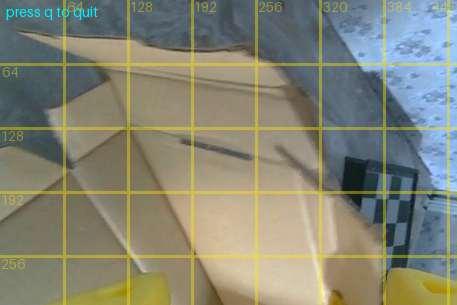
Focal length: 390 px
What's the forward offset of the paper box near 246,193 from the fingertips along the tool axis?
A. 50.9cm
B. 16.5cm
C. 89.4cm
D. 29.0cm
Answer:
B
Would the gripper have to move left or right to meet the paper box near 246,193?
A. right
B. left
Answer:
B
